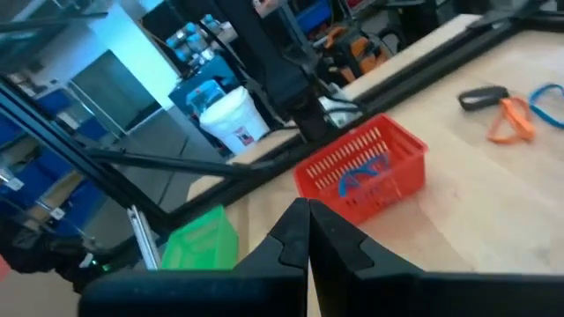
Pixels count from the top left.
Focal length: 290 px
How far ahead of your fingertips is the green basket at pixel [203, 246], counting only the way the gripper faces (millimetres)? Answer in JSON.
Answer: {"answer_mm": 299}
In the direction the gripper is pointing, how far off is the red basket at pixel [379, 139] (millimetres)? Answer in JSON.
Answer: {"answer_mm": 296}
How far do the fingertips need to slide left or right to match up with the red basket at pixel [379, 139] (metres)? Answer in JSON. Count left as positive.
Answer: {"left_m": -0.126}
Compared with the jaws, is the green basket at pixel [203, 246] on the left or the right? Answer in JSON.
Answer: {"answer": "left"}
